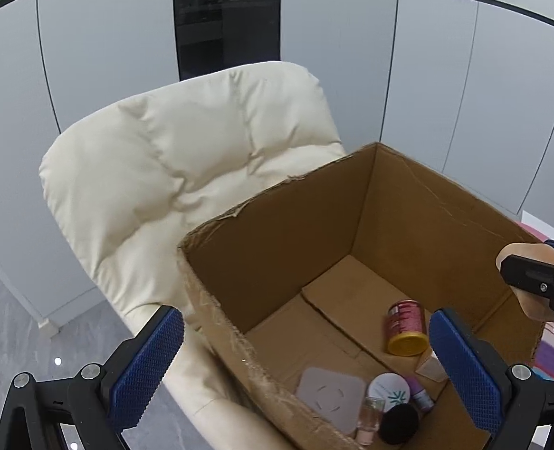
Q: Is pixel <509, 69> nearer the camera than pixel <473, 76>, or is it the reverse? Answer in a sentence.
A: Of pixel <509, 69> and pixel <473, 76>, nearest the camera position is pixel <509, 69>.
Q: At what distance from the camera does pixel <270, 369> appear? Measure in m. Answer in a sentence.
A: The distance from the camera to pixel <270, 369> comes out to 0.353 metres.
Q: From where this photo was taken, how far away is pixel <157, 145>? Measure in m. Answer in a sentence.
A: Measured from the camera, pixel <157, 145> is 0.385 metres away.
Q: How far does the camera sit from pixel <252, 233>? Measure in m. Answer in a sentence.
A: Relative to the camera, pixel <252, 233> sits at a depth of 0.290 metres.
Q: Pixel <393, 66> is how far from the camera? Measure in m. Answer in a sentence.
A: From the lens, pixel <393, 66> is about 1.299 metres away.
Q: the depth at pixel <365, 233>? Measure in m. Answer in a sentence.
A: Seen from the camera, pixel <365, 233> lies at a depth of 0.460 metres.
